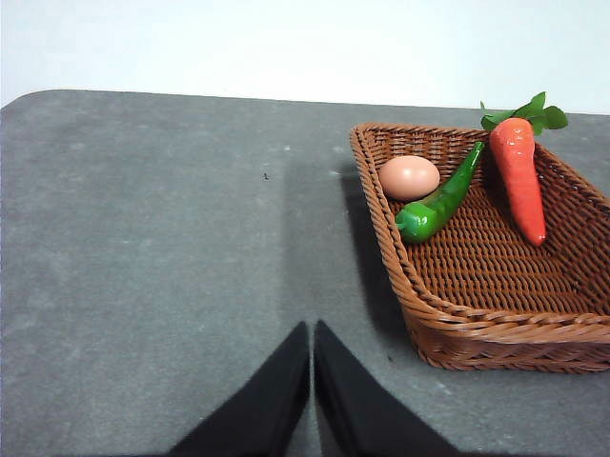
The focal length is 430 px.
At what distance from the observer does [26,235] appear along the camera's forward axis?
353mm

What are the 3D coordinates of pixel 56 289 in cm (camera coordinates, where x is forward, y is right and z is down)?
(30.3, -17.8, 4.2)

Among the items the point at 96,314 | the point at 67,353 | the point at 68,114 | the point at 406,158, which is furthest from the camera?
the point at 68,114

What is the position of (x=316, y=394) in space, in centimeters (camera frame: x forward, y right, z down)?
(11.5, 0.1, 4.4)

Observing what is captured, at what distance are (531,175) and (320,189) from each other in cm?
20.2

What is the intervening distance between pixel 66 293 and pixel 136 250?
62 mm

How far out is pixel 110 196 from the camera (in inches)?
16.34

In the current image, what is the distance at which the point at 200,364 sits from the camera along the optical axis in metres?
0.26

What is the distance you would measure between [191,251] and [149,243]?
0.04 m

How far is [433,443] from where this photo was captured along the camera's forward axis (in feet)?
0.22

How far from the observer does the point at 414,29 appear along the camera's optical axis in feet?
2.23

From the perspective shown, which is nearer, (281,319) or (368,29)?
(281,319)

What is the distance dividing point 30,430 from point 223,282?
0.14 m

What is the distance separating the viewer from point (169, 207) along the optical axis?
1.335ft

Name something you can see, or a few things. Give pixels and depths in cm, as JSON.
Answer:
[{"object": "brown wicker basket", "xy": [457, 328], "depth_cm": 21.3}, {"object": "green chili pepper", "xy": [440, 199], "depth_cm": 37.4}, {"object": "orange carrot", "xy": [521, 175], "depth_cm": 40.0}, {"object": "pinkish egg", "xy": [410, 177], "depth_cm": 40.6}]

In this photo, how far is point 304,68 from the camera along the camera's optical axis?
0.69m

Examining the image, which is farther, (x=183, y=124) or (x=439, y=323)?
(x=183, y=124)

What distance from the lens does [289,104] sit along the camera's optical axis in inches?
27.71
